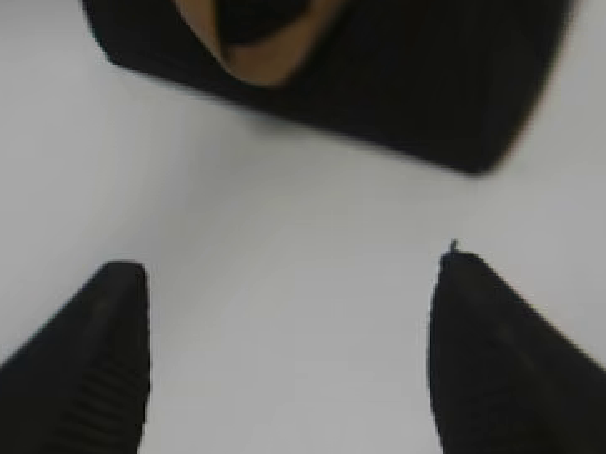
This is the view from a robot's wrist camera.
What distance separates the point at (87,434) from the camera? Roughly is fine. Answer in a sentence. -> In camera coordinates, the point at (87,434) has a depth of 9 centimetres.
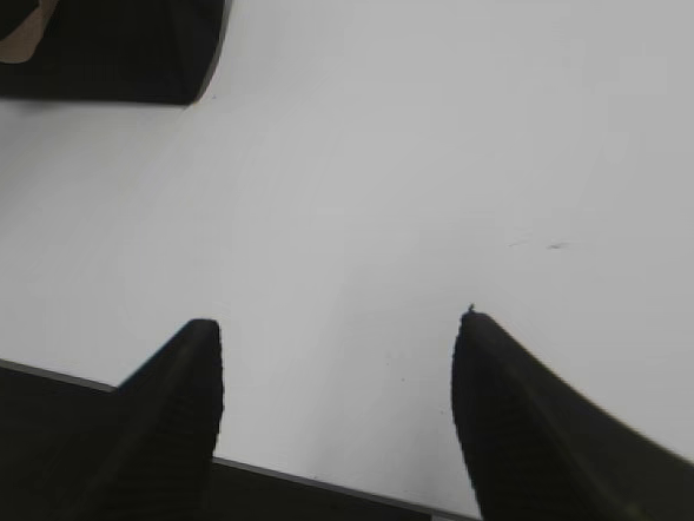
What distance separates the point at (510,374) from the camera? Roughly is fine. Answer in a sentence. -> In camera coordinates, the point at (510,374) has a depth of 9 centimetres.
